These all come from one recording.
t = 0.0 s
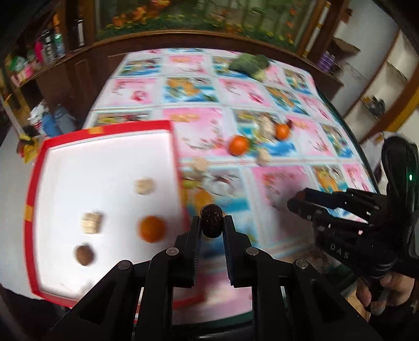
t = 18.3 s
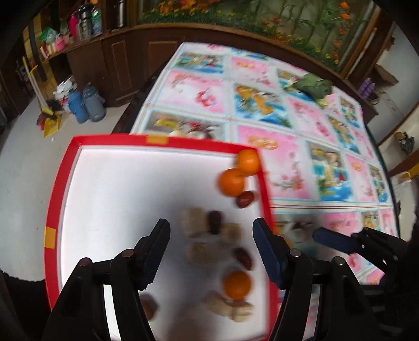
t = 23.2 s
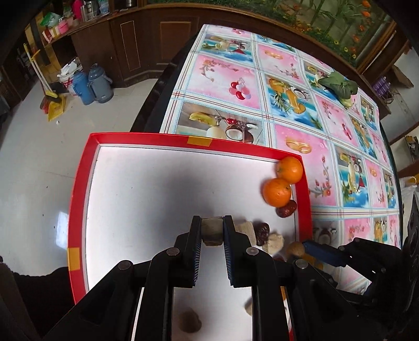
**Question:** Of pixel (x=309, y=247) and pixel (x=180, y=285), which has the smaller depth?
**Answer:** pixel (x=180, y=285)

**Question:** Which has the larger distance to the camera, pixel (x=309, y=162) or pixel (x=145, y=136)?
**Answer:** pixel (x=309, y=162)

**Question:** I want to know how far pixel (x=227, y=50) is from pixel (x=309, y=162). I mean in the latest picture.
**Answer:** 308 millimeters

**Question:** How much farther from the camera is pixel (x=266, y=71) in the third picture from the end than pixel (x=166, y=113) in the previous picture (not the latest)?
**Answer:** 233 millimeters

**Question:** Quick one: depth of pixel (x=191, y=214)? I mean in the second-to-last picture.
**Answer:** 153 millimeters

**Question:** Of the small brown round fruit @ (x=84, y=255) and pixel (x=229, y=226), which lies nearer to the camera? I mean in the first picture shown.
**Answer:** pixel (x=229, y=226)

